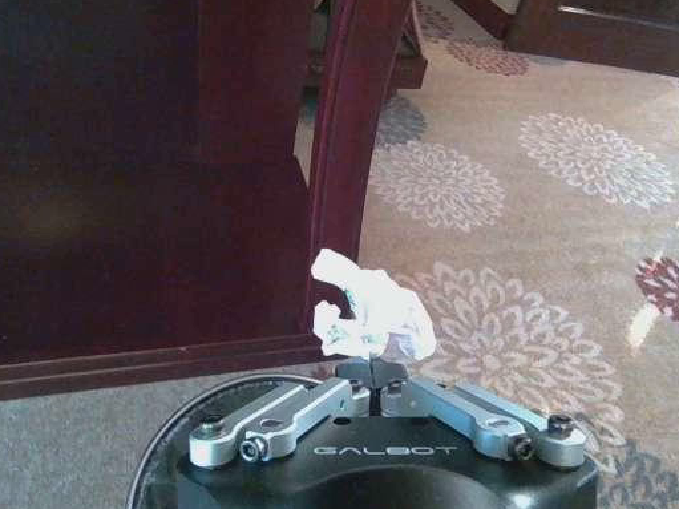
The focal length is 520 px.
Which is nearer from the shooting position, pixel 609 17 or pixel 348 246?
pixel 348 246

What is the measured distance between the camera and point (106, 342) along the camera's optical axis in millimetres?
689

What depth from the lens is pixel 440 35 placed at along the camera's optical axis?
1921 millimetres

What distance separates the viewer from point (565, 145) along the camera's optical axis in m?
1.46

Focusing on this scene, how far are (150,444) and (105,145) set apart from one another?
0.64m

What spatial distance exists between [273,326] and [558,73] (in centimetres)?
158.6

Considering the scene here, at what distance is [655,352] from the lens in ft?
3.08

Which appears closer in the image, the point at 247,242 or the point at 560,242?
the point at 247,242

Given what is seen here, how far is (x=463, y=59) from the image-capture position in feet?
5.85

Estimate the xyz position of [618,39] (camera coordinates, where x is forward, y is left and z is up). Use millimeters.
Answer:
(1920, -1044, 806)

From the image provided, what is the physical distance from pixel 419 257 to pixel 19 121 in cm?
72.5

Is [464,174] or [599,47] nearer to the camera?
[464,174]

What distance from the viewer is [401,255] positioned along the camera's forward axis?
1008 millimetres

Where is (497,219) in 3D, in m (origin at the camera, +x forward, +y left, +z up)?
(1.145, -0.349, 0.077)

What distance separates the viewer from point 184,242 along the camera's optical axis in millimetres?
831

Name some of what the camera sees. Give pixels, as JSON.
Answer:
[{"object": "white scrap", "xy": [368, 310]}]

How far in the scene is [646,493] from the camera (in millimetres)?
737

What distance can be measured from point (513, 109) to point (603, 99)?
0.43m
